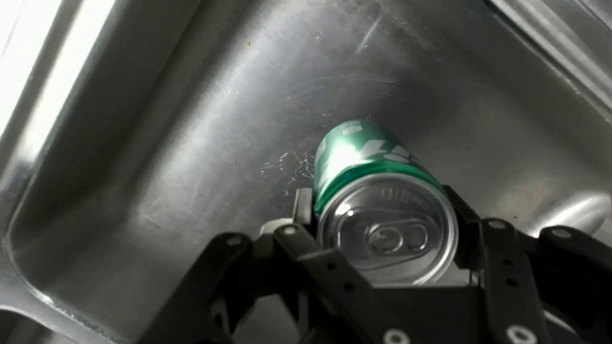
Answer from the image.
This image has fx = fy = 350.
Between the point at (292, 64) and the point at (258, 253), the one lying at greater depth is the point at (292, 64).
Looking through the camera, the point at (538, 191) is about 14 in away.
In the real scene, the point at (414, 186) and the point at (63, 17) are separated by 8 in, point to point.
The z-distance from the camera to the point at (414, 186) is 5 in.
The point at (359, 17) appears at a camera distance of 12 in.
